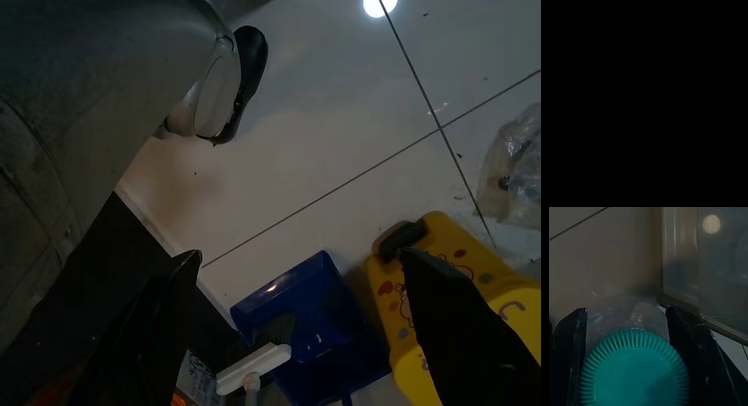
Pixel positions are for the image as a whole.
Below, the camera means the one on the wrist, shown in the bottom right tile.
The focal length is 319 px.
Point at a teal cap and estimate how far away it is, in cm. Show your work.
Position in the image: (634, 390)
Endpoints: (581, 386), (688, 386)
Span in the image = 688 - 581 = 107 px
Physical span ~ 2.7 cm
Depth = focal length * physical span / span in the image = 319 * 2.7 / 107 = 8.0 cm
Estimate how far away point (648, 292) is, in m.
0.73
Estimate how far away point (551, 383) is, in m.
0.07
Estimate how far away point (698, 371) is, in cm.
8.0
